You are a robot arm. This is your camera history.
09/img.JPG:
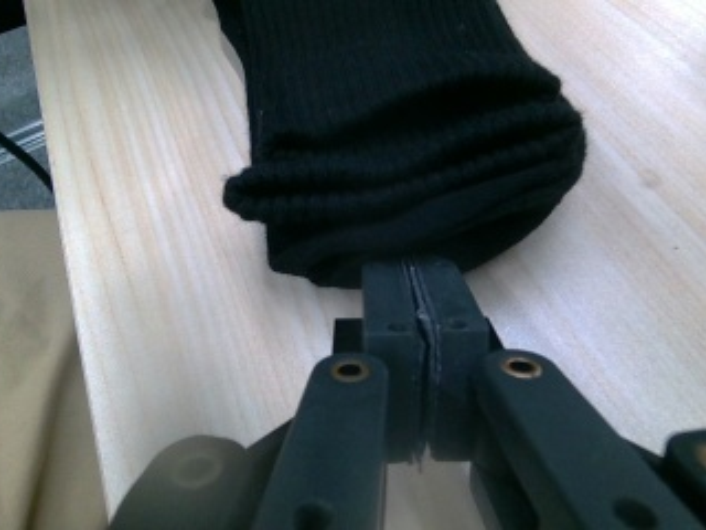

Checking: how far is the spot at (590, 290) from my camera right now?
113 mm.
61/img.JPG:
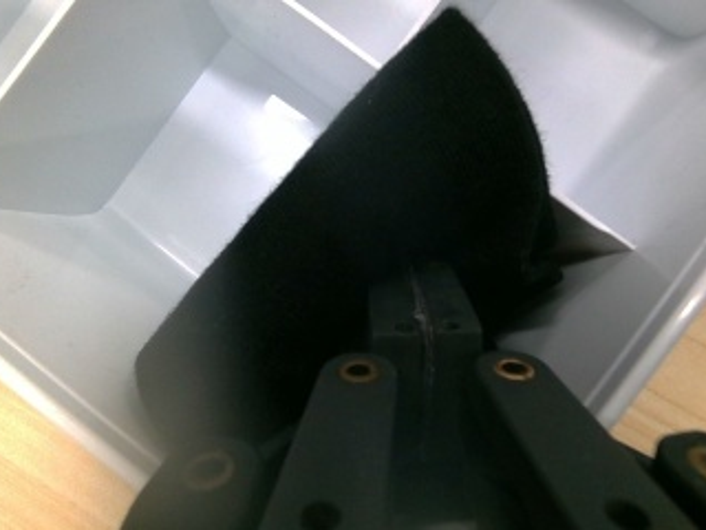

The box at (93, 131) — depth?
129 mm.
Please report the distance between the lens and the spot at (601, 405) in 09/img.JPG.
100 mm.
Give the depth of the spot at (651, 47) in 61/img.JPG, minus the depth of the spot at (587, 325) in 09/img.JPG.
35 mm.
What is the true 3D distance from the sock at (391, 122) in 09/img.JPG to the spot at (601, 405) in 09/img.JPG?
77 mm.
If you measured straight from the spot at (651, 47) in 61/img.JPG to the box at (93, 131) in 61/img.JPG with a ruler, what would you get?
165 mm.
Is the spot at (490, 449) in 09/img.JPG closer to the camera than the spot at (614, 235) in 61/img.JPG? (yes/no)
Yes.
